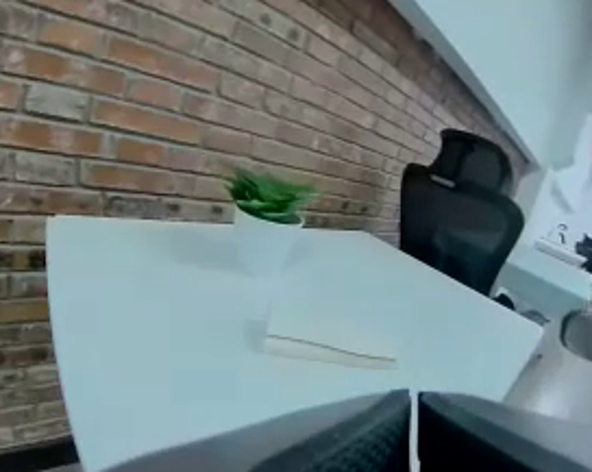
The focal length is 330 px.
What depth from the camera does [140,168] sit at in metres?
0.714

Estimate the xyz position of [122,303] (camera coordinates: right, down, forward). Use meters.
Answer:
(-0.201, 0.075, 0.385)

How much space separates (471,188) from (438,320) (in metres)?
0.503

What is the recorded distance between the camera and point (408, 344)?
438 millimetres

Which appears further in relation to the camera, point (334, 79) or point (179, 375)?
point (334, 79)

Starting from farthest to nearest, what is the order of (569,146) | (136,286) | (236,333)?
(569,146) → (136,286) → (236,333)

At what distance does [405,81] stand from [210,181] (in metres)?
0.759

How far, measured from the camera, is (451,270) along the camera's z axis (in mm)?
993

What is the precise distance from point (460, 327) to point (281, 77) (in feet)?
2.357

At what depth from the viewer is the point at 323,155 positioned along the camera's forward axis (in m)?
0.996

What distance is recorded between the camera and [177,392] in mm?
284

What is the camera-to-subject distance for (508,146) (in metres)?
1.860

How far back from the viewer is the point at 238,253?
534 mm

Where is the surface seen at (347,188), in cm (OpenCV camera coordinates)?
(17.0, -16.5, 111.8)

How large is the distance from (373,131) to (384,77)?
188mm

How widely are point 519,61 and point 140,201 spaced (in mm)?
1691

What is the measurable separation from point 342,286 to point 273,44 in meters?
0.596

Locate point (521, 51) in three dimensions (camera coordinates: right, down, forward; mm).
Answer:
(1036, -942, 1216)

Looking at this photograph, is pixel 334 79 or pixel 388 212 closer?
pixel 334 79

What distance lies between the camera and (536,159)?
6.799 ft

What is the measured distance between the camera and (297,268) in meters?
0.614

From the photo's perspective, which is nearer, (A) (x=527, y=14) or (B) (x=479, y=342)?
(B) (x=479, y=342)

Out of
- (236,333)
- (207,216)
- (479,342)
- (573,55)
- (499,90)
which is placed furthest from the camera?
(573,55)
